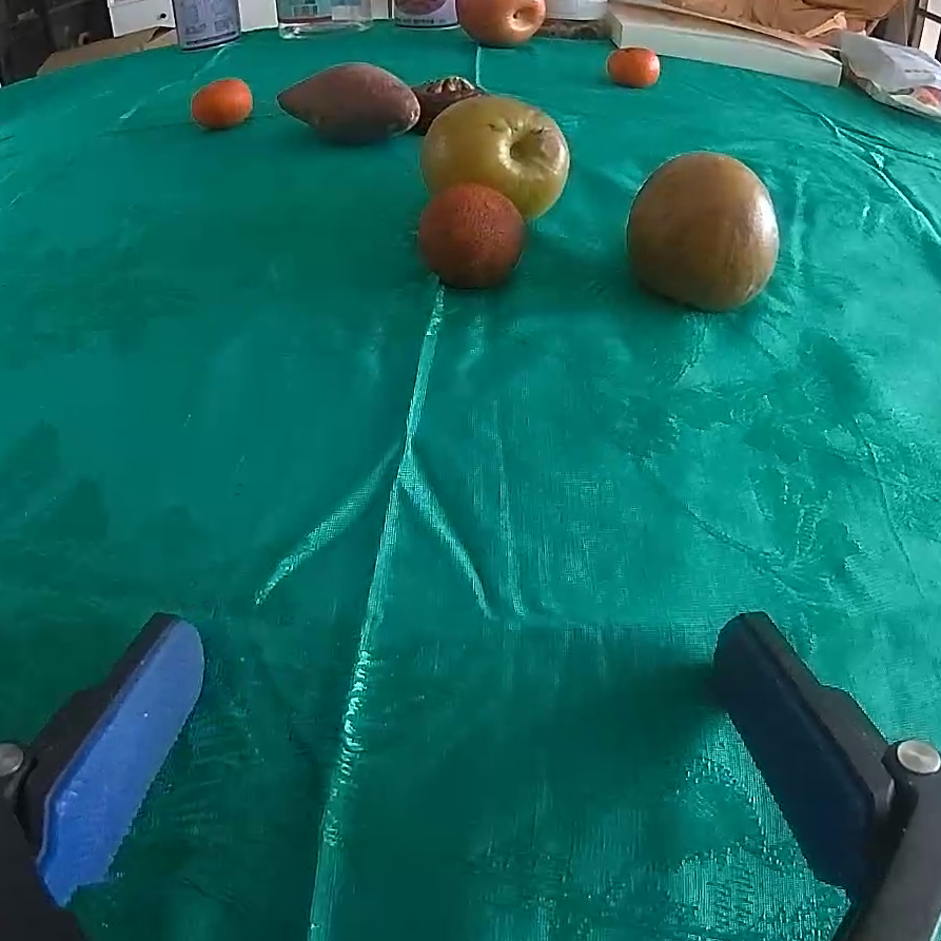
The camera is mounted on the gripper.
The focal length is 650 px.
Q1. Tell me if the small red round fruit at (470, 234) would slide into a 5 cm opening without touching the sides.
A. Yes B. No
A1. A. Yes

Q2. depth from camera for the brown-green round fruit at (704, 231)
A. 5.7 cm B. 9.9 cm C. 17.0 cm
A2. C. 17.0 cm

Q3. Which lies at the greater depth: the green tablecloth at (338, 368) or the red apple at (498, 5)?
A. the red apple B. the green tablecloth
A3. A. the red apple

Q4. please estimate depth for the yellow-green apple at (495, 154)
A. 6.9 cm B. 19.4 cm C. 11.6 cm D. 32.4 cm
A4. B. 19.4 cm

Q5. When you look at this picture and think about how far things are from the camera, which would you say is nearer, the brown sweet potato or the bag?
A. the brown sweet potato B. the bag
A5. A. the brown sweet potato

